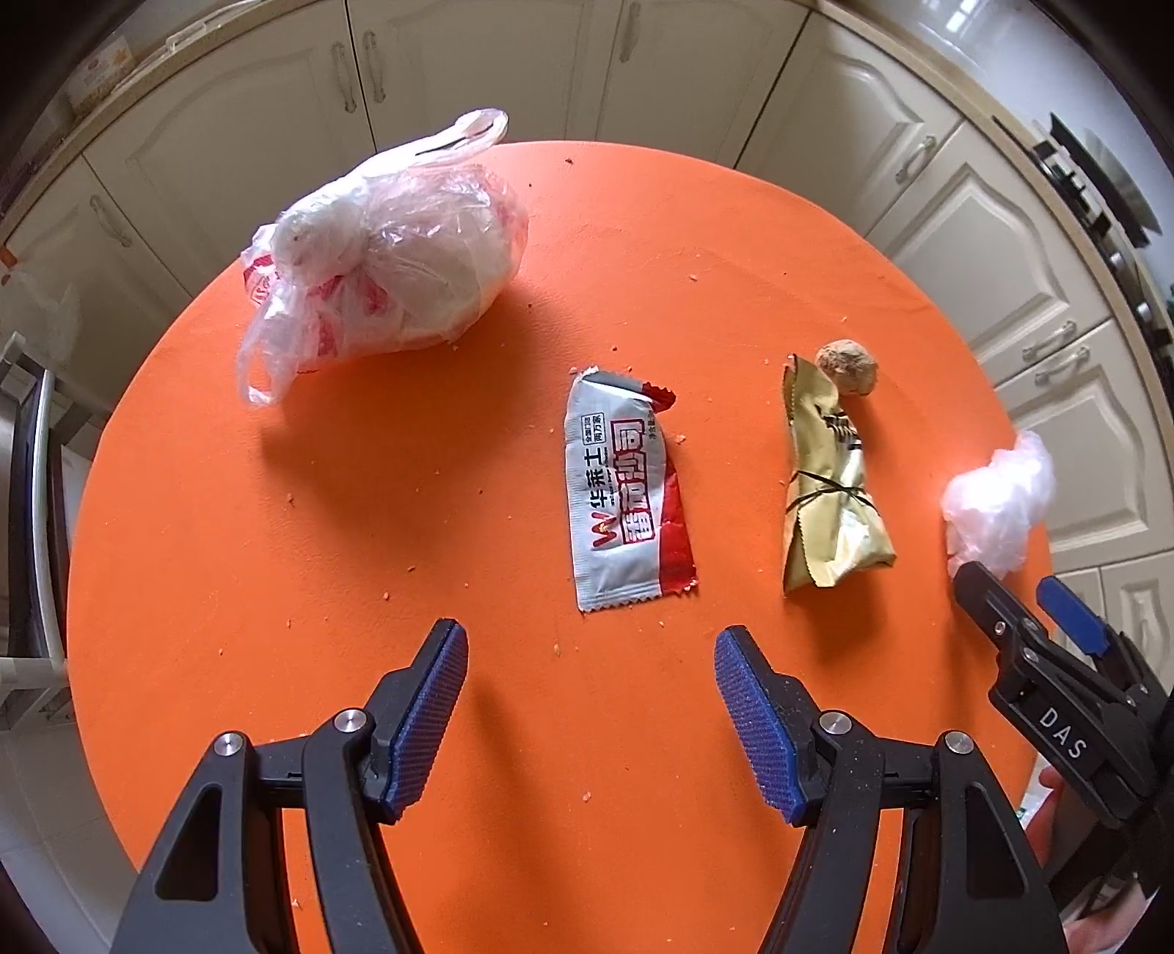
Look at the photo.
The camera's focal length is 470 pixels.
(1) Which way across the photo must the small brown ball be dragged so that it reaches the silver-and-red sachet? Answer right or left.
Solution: left
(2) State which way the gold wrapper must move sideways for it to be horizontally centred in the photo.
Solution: left
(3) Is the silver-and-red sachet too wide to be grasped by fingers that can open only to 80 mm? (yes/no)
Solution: no
